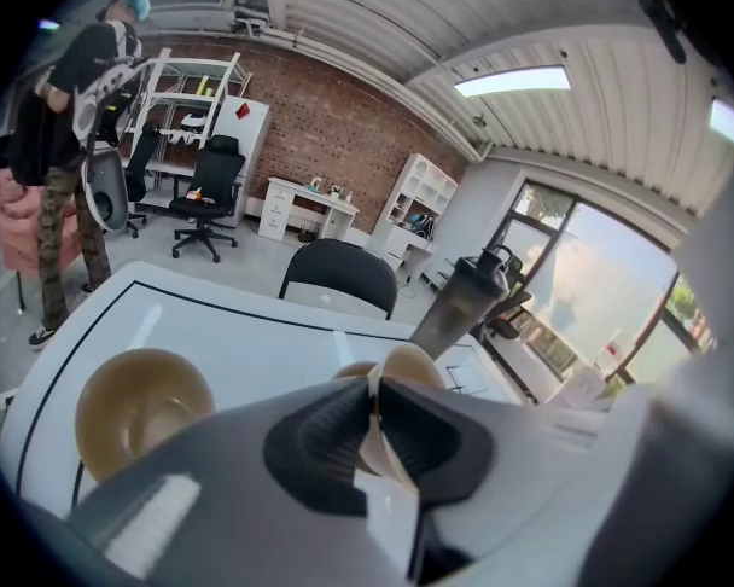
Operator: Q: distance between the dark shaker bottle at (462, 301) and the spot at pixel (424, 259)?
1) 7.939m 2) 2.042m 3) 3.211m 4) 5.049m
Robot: 3) 3.211m
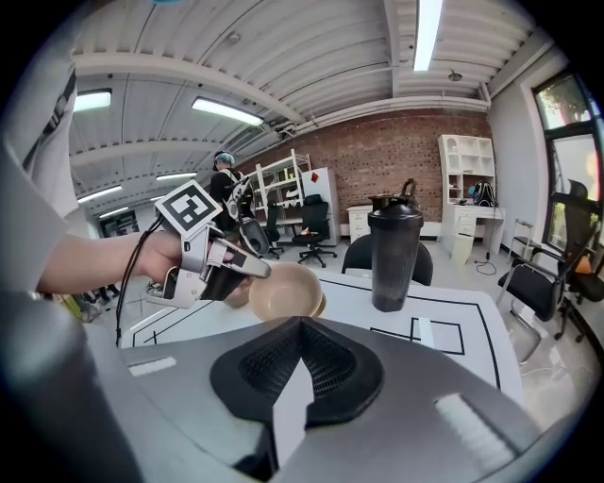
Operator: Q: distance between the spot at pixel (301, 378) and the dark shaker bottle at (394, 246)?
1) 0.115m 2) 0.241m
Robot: 2) 0.241m
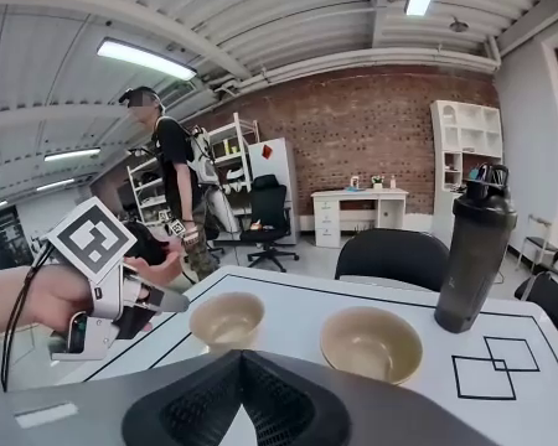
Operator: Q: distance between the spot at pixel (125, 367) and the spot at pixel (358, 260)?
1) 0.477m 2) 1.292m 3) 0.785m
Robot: 3) 0.785m
